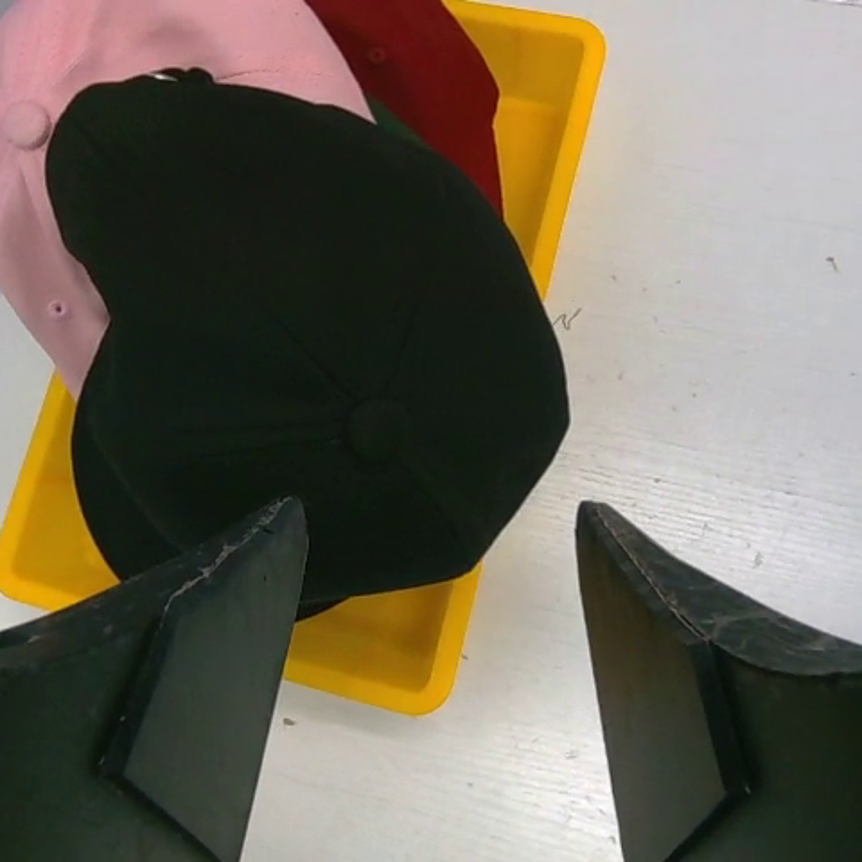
The distance separating the black cap at (331, 340) from the fingertips is 5.8 cm.
The approach depth from the fingertips to the pink cap at (49, 49) is about 16.4 cm.
The Euclidean distance from the gripper fingertips to the yellow tray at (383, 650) is 26.2 cm.
With respect to the fingers, the pink cap at (49, 49) is located on the left.
